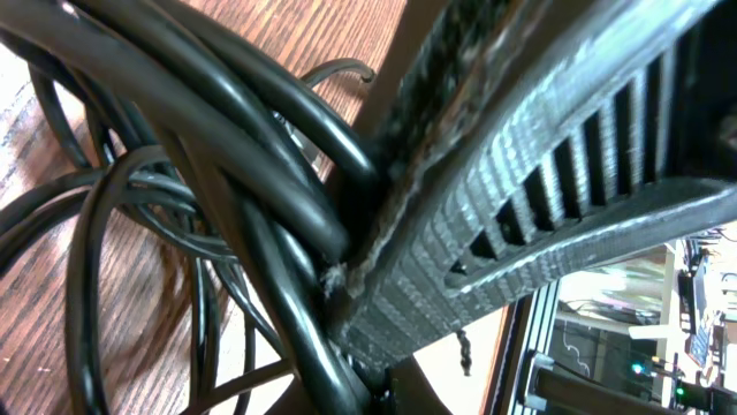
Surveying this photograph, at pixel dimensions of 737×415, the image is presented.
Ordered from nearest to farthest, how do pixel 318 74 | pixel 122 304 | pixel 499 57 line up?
pixel 499 57 → pixel 122 304 → pixel 318 74

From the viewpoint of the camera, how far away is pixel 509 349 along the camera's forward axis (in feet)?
1.055

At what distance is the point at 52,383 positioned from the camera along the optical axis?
11.9 cm

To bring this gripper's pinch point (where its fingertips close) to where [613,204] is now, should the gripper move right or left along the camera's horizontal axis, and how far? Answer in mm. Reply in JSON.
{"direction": "right", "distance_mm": 37}

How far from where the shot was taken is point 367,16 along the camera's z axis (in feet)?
0.675

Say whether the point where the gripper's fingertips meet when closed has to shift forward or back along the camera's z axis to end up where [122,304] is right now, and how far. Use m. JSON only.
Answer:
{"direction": "forward", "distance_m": 0.036}

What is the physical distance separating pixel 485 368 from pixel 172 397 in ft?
0.810

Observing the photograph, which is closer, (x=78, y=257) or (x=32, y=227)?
(x=78, y=257)

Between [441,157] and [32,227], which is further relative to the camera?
[32,227]

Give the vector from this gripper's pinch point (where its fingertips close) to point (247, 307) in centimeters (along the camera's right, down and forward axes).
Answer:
(-4.9, 0.6, 5.6)

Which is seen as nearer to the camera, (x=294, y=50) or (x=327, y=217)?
(x=327, y=217)

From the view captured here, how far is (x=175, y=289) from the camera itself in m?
0.143

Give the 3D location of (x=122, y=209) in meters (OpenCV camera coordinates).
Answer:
(-0.075, 0.000, 0.112)

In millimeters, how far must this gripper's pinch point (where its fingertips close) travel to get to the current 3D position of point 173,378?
94

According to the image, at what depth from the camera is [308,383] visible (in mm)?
52

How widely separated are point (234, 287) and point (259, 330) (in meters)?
0.024

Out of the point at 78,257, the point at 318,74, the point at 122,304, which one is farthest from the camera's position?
the point at 318,74

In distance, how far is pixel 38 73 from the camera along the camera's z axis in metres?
0.111

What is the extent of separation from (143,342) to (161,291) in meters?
0.019

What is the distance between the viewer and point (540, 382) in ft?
1.038

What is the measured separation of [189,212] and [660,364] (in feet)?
4.515

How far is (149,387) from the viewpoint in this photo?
138 millimetres

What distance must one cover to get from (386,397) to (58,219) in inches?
4.34

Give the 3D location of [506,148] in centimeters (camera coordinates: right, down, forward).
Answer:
(1.5, -0.7, 4.1)

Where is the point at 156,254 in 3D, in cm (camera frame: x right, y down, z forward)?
(-7.9, 1.7, 13.8)

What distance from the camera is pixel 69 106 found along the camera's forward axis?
0.389 feet
